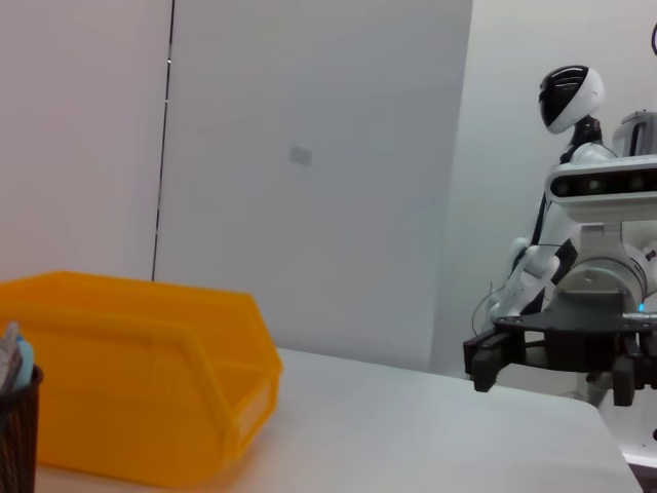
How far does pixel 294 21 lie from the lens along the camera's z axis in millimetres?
827

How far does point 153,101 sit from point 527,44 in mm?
1853

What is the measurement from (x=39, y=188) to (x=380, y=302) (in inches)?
16.94

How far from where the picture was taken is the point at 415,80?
2.625ft

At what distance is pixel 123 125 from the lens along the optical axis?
782mm

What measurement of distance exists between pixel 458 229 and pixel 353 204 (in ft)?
5.436

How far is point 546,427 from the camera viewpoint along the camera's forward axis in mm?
641

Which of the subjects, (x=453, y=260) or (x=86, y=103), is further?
(x=453, y=260)

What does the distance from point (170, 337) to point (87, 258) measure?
14.80 inches

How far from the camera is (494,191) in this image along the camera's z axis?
2374mm

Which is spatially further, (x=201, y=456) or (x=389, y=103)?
(x=389, y=103)

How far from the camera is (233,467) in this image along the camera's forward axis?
48.1 centimetres

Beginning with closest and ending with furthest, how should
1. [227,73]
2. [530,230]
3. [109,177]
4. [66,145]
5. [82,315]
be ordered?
[82,315] < [66,145] < [109,177] < [227,73] < [530,230]

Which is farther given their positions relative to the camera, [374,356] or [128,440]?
[374,356]

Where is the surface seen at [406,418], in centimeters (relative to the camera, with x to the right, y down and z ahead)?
(8.4, 16.8, 62.4)

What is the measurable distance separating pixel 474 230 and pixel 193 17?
1735 mm

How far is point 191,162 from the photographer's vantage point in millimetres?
875

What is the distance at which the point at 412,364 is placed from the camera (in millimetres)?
822

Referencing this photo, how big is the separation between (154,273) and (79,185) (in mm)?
221

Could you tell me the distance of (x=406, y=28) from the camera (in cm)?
79.7

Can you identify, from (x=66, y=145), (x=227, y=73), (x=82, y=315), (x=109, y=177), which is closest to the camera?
(x=82, y=315)

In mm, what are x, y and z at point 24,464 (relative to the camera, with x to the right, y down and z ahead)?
(-154, 112, 327)

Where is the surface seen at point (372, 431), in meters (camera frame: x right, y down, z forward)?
(0.047, 0.169, 0.581)
